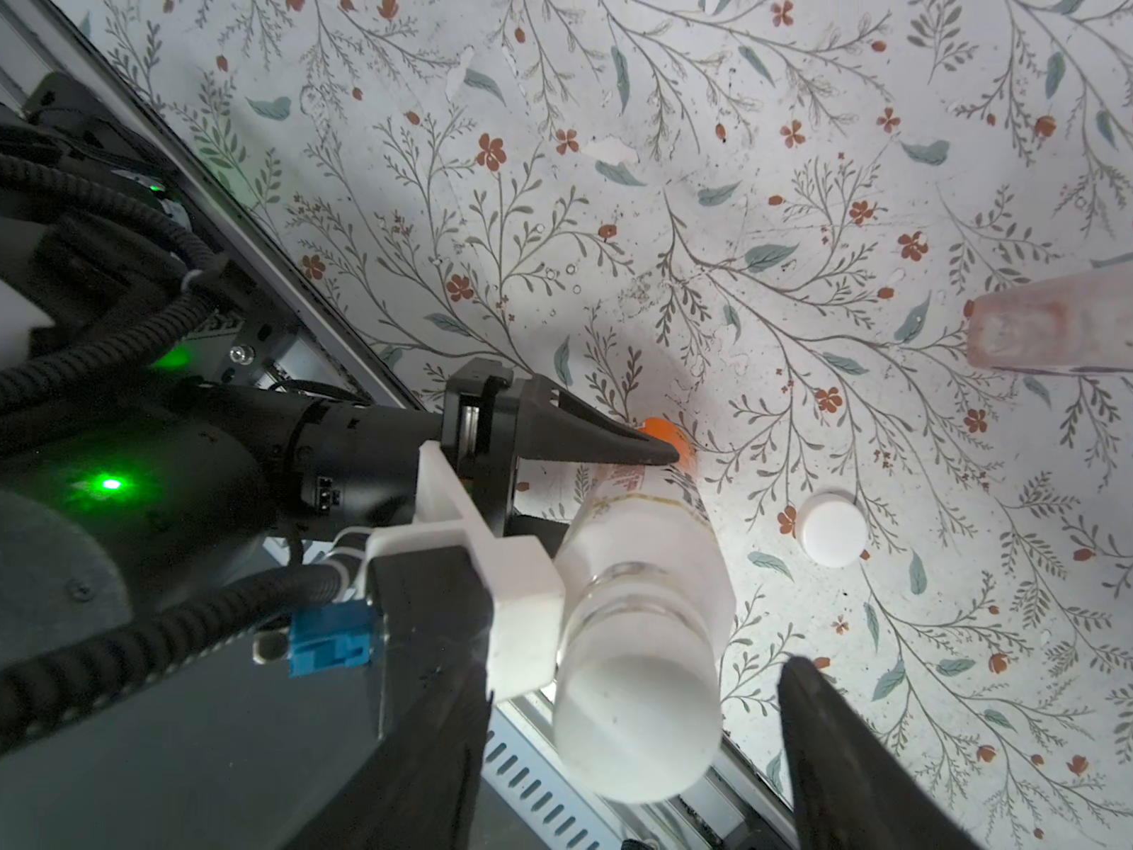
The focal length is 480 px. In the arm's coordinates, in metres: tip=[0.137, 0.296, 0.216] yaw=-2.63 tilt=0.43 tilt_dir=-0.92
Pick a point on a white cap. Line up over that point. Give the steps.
White cap: pixel (632, 725)
Where the gripper would land: (637, 663)
Offset right in the picture ≈ -0.002 m
Offset up in the picture ≈ -0.013 m
Picture right, in the arm's axes = (cos(yaw), sin(yaw)) = (cos(-2.63), sin(-2.63)) = (-0.872, -0.490)
Picture up, in the arm's axes = (-sin(yaw), cos(yaw)) = (0.490, -0.872)
Move = offset right * picture right + offset up * picture up = -0.002 * (-0.872, -0.490) + (-0.013) * (0.490, -0.872) = (-0.005, 0.012) m
New position = tip + move = (0.137, 0.296) + (-0.005, 0.012) = (0.132, 0.308) m
Distance to move = sqrt((-0.005)^2 + 0.012^2) = 0.013 m
Already lined up (within 0.02 m)? 0.013 < 0.02, so yes
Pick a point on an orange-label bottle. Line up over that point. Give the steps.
Orange-label bottle: pixel (643, 530)
Where the gripper would land: (637, 663)
Offset right in the picture ≈ -0.001 m
Offset up in the picture ≈ 0.017 m
Picture right, in the arm's axes = (cos(yaw), sin(yaw)) = (cos(-2.63), sin(-2.63)) = (-0.872, -0.490)
Picture up, in the arm's axes = (-sin(yaw), cos(yaw)) = (0.490, -0.872)
Move = offset right * picture right + offset up * picture up = -0.001 * (-0.872, -0.490) + 0.017 * (0.490, -0.872) = (0.009, -0.014) m
New position = tip + move = (0.137, 0.296) + (0.009, -0.014) = (0.146, 0.282) m
Distance to move = sqrt(0.009^2 + (-0.014)^2) = 0.017 m
Already lined up (within 0.02 m)? 0.017 < 0.02, so yes
